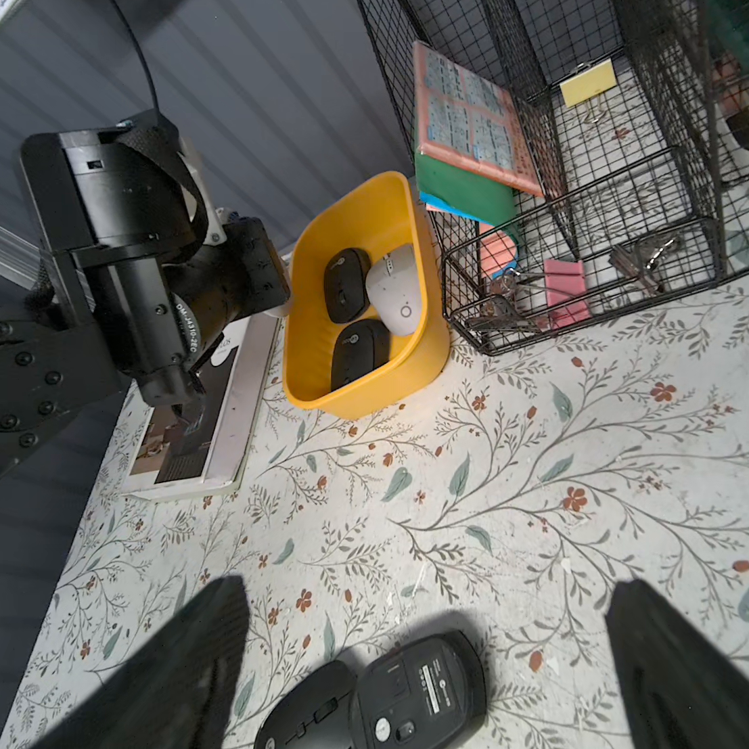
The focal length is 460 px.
Relative to the camera, is the black mouse at 304,727 closer or farther than the white mouse at 394,276?
(A) closer
(B) farther

(A) closer

Avoiding the black mouse at 304,727: gripper up or down in frame?
(A) up
(B) down

(A) up

hey, is the gripper to the right of the black mouse at 304,727 right now?
(A) Yes
(B) No

(A) Yes

To line up with the white mouse at 394,276, should the gripper head left or head right?
(A) right
(B) left

(B) left

For the white mouse at 394,276 to reach the black mouse at 304,727, which vertical direction in the image does it need to move?
(A) down
(B) up

(A) down

